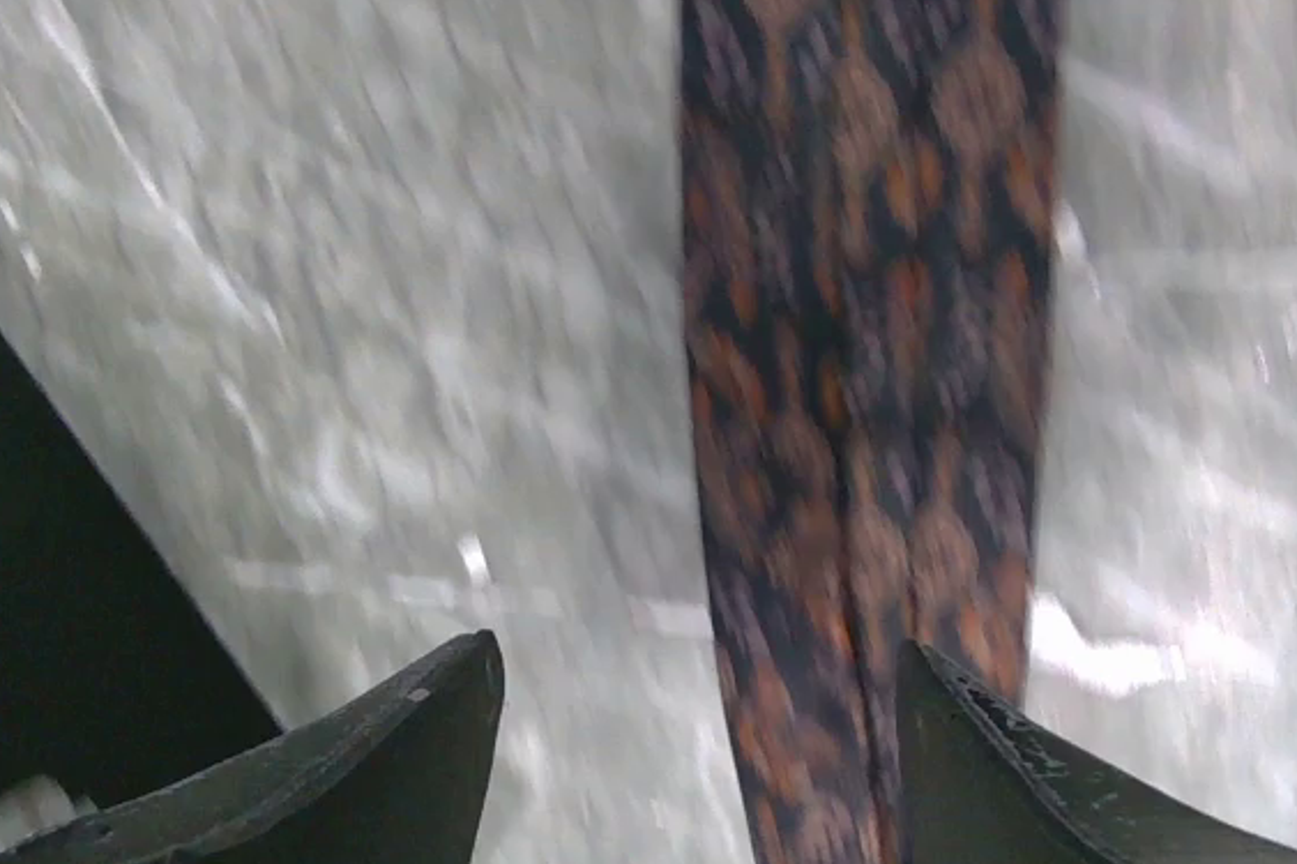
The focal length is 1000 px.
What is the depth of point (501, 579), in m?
0.226
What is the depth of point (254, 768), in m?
0.092
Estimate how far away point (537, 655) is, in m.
0.229
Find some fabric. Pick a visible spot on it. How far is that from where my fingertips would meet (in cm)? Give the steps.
Where the fingertips would meet: pixel (696, 662), depth ≈ 14.9 cm
Fabric: pixel (865, 91), depth ≈ 19.0 cm
Forward = object depth − fingertip depth = 19.0 − 14.9 = 4.1 cm
Right of the fingertips ≈ 3.1 cm
Down from the fingertips ≈ -10.5 cm
Straight-line distance = √(forward² + right² + down²) = √(4.1² + 3.1² + (-10.5)²) = 11.7 cm
